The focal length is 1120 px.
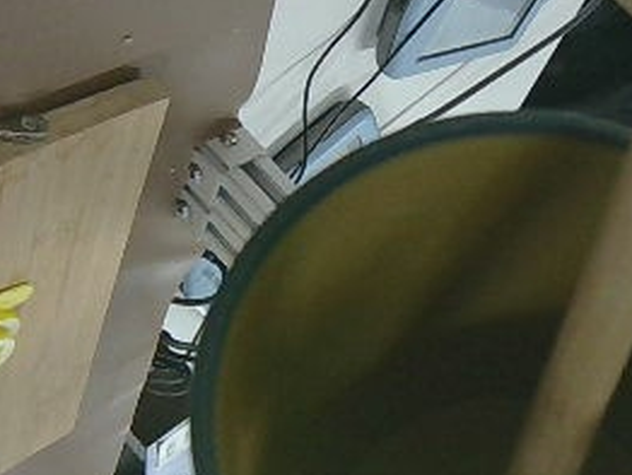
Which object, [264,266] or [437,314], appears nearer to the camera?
[264,266]

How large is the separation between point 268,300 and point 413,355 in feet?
0.129

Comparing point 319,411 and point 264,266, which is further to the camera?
point 319,411

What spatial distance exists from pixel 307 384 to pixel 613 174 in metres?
0.061

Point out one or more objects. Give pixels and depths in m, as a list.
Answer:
- thin peg [618, 297]: 0.136 m

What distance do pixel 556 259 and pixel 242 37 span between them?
392mm

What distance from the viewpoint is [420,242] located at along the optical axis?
18.1 cm

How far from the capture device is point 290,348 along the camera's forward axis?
17.9 centimetres

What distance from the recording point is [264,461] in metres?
0.180

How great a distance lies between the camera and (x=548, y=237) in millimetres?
182

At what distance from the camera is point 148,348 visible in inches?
31.31

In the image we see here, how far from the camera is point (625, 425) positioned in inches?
7.87

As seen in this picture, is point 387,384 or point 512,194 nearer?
point 512,194

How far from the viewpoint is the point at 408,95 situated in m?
1.064

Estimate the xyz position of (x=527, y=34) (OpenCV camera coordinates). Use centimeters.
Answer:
(22.0, -21.2, 116.0)

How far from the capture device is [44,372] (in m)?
0.666

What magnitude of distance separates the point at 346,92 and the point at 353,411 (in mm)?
784

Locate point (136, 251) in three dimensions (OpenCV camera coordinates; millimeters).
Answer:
(-100, 8, 649)
